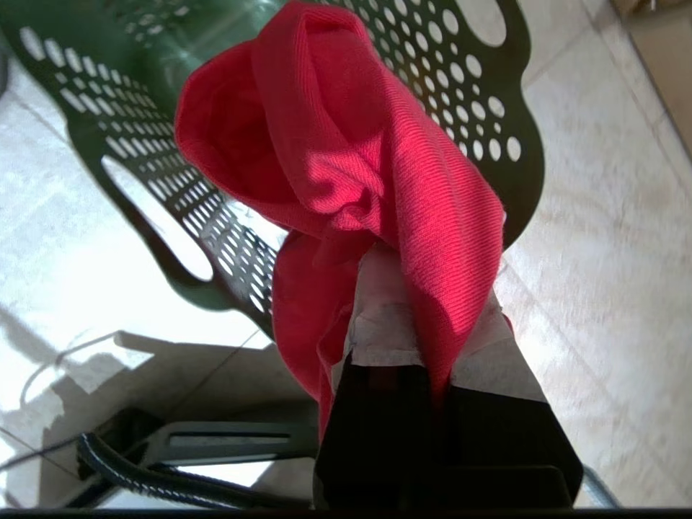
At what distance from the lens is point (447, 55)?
41.1 centimetres

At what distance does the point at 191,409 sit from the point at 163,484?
247 mm

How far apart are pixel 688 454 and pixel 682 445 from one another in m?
0.03

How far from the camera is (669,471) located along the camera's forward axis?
89.9cm

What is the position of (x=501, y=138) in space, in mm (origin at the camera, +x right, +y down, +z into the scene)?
(141, -111, 415)

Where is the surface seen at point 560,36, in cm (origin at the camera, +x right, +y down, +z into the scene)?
(31.8, -33.1, 66.8)

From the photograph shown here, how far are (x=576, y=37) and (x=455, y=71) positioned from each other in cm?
39.1

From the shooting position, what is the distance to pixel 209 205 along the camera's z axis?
0.47 m

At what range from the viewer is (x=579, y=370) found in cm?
80.6

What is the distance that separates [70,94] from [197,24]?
24.9 cm

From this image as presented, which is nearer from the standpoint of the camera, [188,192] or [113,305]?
[188,192]

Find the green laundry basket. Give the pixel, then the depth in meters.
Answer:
[486,101], 0.404 meters

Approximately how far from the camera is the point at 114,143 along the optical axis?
0.37 metres

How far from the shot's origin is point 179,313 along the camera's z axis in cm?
65.3

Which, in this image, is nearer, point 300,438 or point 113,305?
point 300,438

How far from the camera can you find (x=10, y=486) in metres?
0.66

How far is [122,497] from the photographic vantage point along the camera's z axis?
0.45 metres

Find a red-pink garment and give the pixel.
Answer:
[362,165]

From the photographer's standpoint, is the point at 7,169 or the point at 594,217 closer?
the point at 7,169
